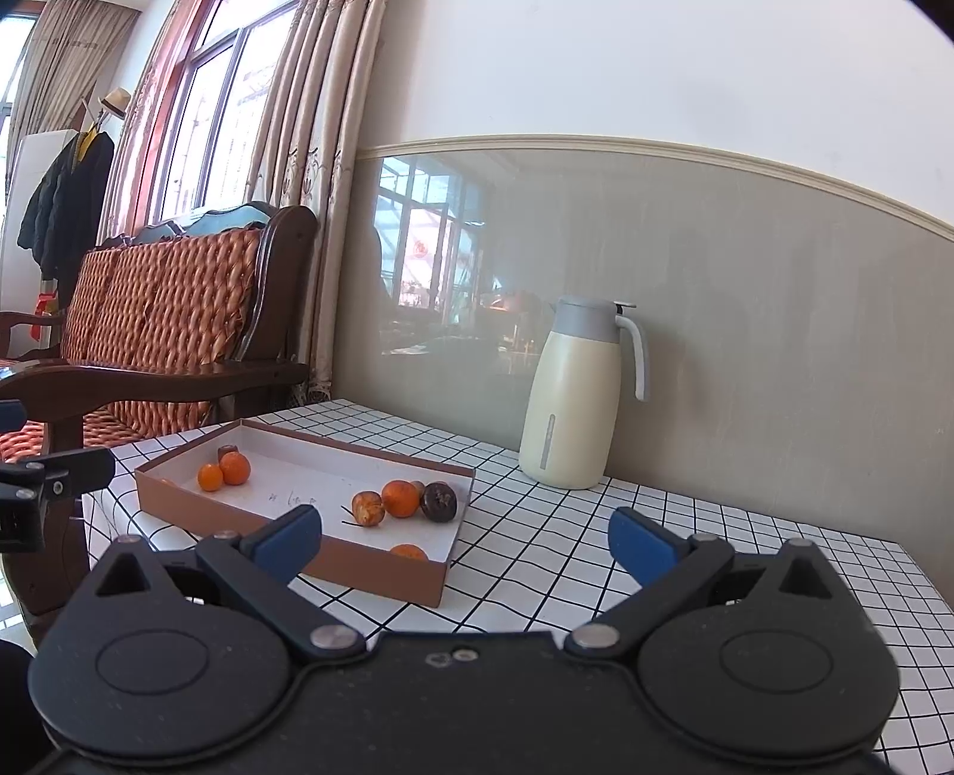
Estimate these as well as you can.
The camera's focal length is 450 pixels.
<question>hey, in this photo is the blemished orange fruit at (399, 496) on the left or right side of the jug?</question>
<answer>left</answer>
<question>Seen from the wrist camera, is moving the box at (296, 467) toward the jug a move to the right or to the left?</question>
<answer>right</answer>
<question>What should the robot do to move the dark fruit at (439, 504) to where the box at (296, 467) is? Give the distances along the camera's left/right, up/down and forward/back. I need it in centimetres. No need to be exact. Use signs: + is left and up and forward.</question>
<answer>19, 3, 7</answer>
